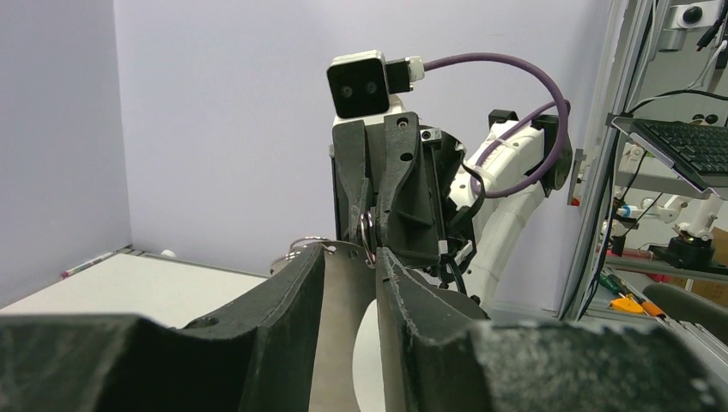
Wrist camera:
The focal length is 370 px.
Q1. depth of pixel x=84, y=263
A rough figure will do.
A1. ~826 mm

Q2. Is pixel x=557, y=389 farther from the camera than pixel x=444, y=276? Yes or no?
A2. No

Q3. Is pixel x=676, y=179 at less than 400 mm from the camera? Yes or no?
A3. No

